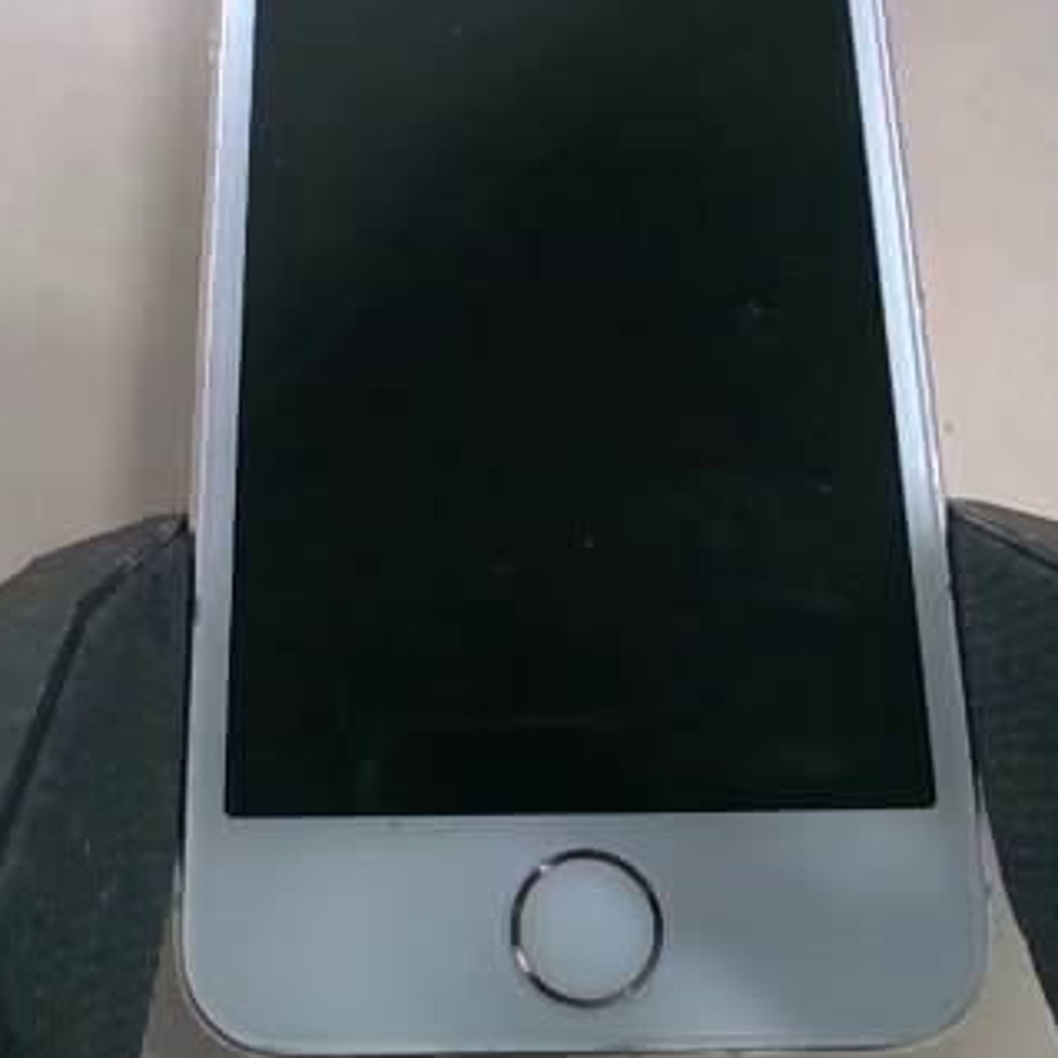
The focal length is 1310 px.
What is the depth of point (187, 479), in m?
0.11
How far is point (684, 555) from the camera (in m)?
0.10
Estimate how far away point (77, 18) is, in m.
0.12
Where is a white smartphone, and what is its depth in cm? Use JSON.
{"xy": [582, 744], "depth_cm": 9.4}
